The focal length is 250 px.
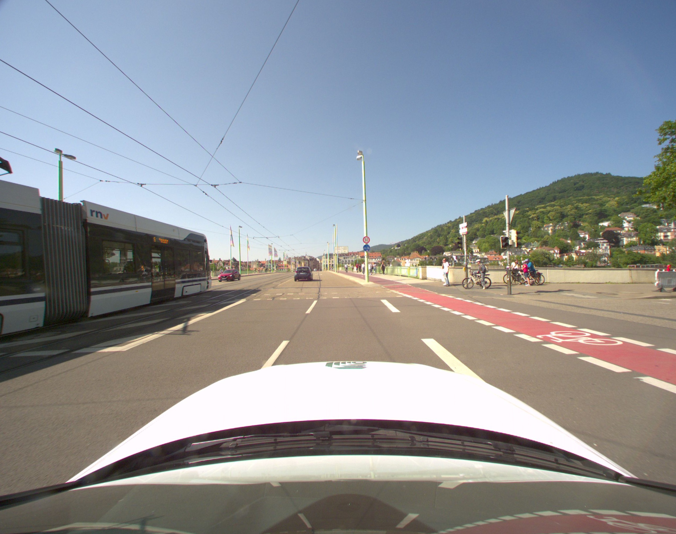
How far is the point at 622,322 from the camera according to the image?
6422 mm

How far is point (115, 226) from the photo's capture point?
8.46 m

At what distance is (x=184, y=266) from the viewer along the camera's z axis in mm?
13250

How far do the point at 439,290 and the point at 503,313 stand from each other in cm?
644

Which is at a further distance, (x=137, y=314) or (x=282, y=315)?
(x=137, y=314)

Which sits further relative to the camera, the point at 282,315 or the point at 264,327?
the point at 282,315

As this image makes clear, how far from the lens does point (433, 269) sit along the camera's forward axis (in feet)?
64.9

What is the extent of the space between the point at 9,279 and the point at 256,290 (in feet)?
33.6

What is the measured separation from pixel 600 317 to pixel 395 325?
5.94 meters

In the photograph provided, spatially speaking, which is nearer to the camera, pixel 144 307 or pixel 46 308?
pixel 46 308

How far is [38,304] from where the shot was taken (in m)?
6.21

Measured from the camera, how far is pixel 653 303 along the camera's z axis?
933 centimetres

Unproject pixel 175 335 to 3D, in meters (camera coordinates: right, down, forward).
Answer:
(-3.80, 1.57, 5.75)

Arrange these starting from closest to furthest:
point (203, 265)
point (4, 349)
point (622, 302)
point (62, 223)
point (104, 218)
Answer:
1. point (4, 349)
2. point (62, 223)
3. point (104, 218)
4. point (622, 302)
5. point (203, 265)

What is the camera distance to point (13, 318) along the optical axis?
5.81 m

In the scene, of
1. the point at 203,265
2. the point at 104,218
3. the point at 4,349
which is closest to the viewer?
the point at 4,349

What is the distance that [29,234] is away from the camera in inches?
240

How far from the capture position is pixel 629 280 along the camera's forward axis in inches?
724

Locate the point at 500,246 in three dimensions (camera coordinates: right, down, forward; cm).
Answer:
(762, -91, 1223)

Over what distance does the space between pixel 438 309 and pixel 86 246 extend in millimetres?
11142

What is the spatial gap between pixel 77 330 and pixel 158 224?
571 cm

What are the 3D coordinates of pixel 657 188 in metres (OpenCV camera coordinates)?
(30.25, -7.33, 24.34)

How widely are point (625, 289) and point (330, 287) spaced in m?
16.0
